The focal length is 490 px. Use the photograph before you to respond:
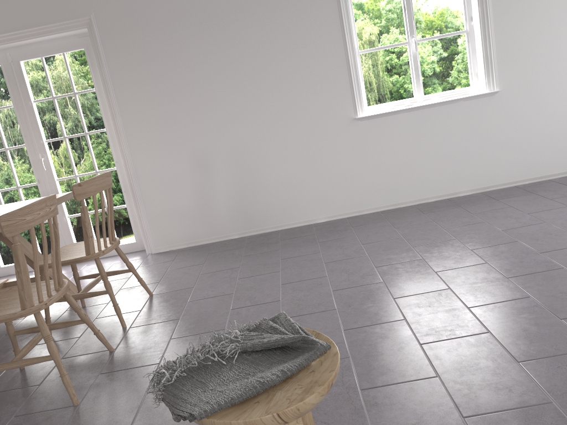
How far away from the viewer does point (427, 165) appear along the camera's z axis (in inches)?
171

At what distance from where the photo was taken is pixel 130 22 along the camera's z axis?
4.05 m

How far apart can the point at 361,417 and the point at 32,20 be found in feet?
13.2

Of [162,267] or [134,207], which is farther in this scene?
[134,207]

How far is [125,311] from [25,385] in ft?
2.68

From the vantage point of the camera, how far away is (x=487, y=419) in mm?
1604

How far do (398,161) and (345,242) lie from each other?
1064 mm

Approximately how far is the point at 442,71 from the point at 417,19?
495 mm

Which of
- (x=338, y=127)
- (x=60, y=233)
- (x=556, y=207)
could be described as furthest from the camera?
(x=60, y=233)

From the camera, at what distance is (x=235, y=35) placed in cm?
408

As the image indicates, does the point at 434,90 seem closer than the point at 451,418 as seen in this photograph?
No

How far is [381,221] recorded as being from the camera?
410 cm

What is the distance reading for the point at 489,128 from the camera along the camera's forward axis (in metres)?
4.27

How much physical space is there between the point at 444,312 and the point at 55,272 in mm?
1871

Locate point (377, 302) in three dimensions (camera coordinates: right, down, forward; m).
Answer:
(0.50, 0.48, 2.61)

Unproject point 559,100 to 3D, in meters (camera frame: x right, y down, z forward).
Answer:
(2.38, -0.96, 4.23)

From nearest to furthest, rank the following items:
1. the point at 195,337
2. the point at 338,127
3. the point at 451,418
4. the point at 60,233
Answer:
the point at 451,418
the point at 195,337
the point at 338,127
the point at 60,233

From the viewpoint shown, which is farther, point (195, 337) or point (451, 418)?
point (195, 337)

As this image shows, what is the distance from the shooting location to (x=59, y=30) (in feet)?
13.4

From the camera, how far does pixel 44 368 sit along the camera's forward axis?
2.59m

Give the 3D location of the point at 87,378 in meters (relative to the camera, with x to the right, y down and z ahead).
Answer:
(-0.96, 0.81, 2.40)

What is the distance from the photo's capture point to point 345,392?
1894 millimetres

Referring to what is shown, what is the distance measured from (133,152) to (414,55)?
8.54 feet
